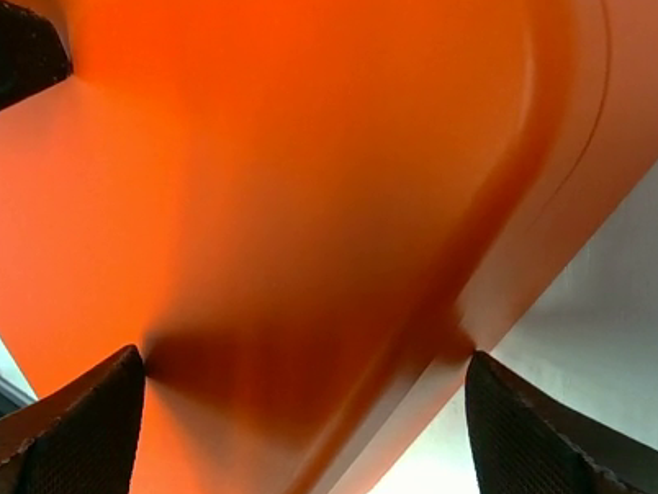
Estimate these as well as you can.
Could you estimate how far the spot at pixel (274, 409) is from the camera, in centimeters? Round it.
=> 12 cm
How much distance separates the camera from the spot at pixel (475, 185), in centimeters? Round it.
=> 8 cm
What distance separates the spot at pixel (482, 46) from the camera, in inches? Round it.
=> 3 in
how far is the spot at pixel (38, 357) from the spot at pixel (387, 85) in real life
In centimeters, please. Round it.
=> 15 cm
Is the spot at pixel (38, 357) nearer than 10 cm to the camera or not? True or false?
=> false
